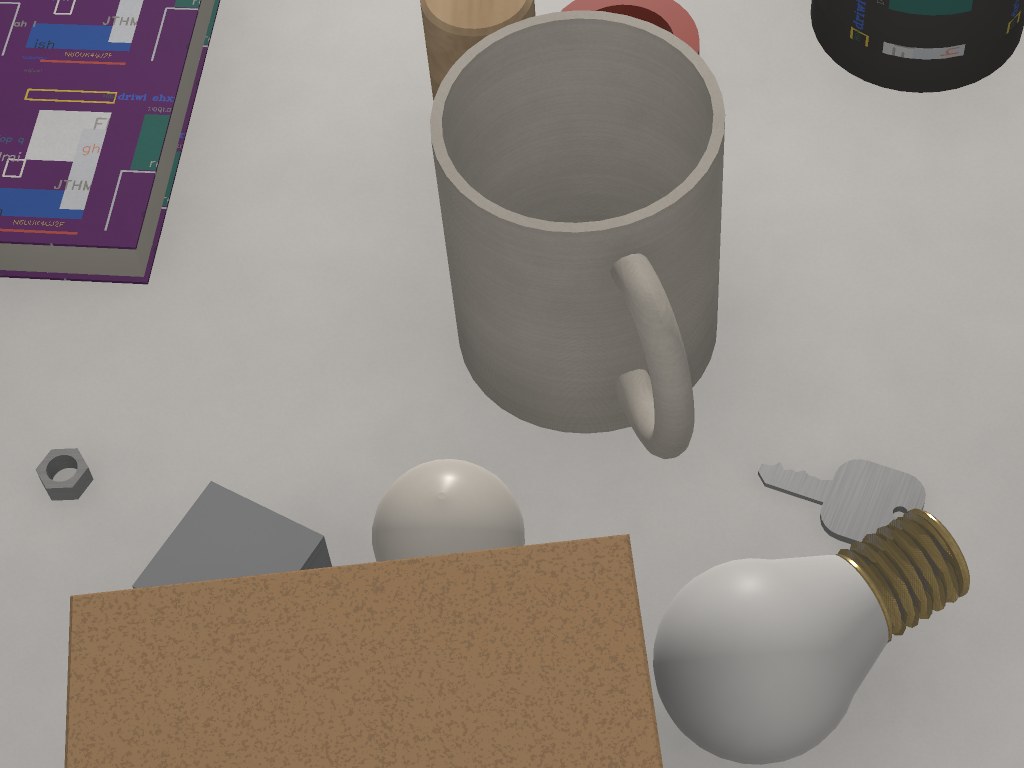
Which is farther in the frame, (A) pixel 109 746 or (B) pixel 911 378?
(B) pixel 911 378

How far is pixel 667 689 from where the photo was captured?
1.625ft

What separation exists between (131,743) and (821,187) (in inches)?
11.33

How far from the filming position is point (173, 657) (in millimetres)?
446

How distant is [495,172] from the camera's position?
0.578 meters

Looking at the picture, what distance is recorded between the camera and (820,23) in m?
0.647

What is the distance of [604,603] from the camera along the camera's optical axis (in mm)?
447

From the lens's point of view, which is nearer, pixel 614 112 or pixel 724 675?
pixel 724 675

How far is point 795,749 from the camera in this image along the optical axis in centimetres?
49.1

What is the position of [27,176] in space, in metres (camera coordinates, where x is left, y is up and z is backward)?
(0.145, 0.062, -0.618)

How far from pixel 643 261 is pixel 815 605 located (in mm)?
94

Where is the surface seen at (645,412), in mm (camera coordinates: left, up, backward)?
(-35, -8, -546)

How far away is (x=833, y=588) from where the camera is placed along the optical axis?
19.53 inches

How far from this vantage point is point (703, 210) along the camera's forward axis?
0.521 meters

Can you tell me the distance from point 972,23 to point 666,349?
18.3cm

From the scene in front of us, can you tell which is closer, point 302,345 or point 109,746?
point 109,746

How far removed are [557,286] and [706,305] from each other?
2.23 inches
